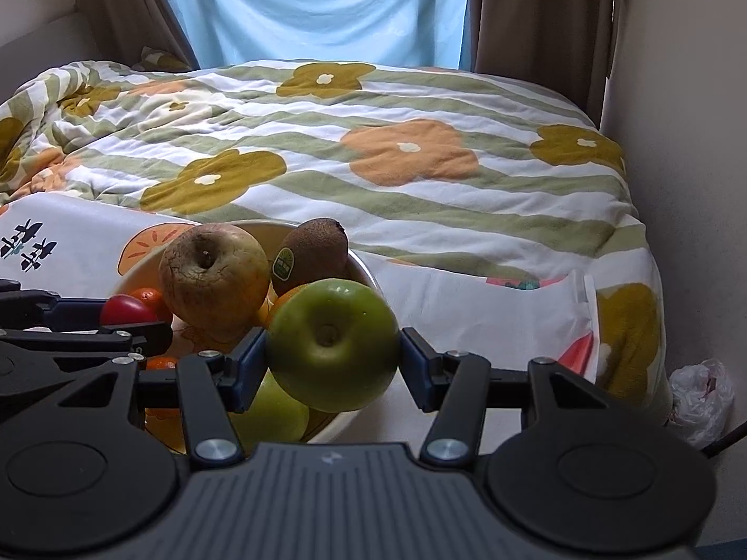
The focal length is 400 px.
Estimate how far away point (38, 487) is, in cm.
3.7
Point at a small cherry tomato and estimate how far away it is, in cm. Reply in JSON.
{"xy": [153, 295], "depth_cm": 24.5}
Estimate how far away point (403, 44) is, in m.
1.35
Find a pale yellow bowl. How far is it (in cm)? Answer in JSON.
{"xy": [270, 233], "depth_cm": 29.9}
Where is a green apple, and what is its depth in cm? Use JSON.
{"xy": [331, 342], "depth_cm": 12.1}
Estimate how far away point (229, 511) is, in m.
0.04
